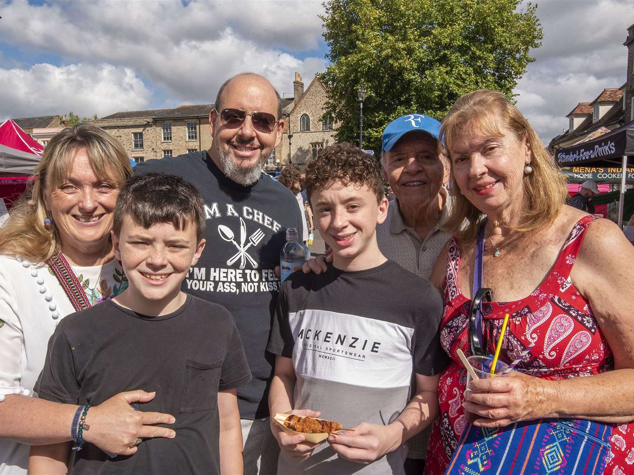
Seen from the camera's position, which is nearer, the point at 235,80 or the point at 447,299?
the point at 447,299

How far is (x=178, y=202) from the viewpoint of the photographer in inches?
74.4

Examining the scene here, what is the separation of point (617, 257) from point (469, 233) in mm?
724

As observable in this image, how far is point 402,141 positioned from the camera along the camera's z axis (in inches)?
106

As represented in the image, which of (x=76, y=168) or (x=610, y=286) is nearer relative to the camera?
(x=610, y=286)

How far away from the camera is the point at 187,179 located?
248cm

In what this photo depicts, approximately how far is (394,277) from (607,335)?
91 cm

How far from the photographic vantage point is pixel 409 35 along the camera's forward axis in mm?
22732

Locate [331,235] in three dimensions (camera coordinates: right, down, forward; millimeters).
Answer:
(74, -10, 2102)

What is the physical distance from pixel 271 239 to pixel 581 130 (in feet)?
157

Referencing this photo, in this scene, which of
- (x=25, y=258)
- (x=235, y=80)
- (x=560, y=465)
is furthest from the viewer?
(x=235, y=80)

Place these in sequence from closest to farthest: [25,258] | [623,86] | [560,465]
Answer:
[560,465] → [25,258] → [623,86]

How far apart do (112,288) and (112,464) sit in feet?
2.62

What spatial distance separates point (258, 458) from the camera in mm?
2483

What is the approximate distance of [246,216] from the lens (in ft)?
8.13

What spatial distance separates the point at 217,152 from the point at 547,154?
1.79m

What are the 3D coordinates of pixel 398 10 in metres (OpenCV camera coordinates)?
(4.51, -12.60, 23.32)

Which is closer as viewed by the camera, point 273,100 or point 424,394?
point 424,394

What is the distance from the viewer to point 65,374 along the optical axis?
162 centimetres

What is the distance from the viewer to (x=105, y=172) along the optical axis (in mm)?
2047

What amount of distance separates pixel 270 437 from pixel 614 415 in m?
1.76

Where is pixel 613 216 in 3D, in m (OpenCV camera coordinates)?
(13.95, -1.01, 19.57)

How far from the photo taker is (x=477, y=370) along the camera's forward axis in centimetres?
161
